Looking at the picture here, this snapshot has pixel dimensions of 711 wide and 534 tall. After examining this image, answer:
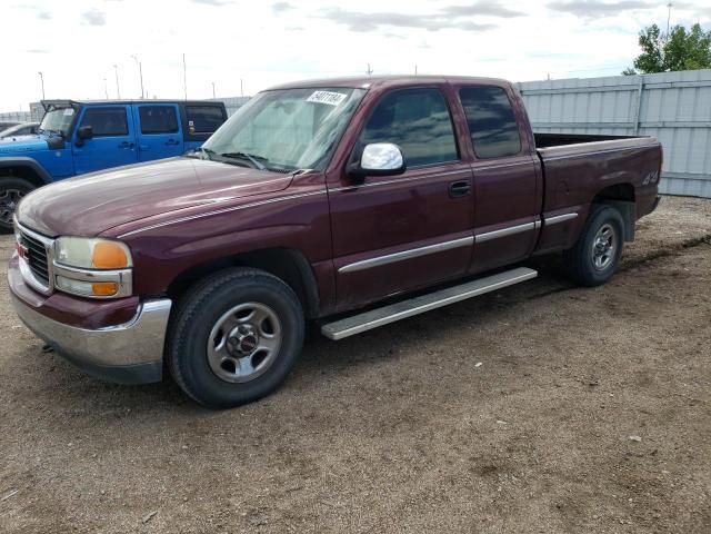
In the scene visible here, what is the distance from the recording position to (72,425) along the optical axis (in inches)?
135

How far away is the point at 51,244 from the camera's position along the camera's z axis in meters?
3.29

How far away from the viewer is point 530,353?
173 inches

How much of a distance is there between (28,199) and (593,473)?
3.65 m

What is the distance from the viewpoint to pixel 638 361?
13.9ft

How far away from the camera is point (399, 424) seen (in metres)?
3.42

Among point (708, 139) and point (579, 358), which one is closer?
point (579, 358)

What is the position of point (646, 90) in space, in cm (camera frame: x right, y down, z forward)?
(566, -343, 1202)

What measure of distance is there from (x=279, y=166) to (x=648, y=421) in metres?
2.62

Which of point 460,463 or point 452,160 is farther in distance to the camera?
point 452,160

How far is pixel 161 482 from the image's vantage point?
2.93 metres

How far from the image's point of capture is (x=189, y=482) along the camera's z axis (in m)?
2.93

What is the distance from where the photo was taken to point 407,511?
269 centimetres

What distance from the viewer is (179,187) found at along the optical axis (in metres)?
3.54

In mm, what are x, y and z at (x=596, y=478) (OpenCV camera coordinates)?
(1138, 1002, 2918)

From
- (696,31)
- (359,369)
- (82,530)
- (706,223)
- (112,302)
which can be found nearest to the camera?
(82,530)

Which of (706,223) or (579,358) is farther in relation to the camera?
(706,223)

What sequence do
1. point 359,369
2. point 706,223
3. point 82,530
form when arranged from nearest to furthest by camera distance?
1. point 82,530
2. point 359,369
3. point 706,223

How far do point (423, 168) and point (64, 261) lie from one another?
7.57 ft

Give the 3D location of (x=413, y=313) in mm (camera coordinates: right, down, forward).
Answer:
(398, 315, 4207)

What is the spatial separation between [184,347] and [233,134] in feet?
6.19

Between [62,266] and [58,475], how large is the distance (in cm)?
104

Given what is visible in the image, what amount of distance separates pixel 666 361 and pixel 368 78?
9.26 ft
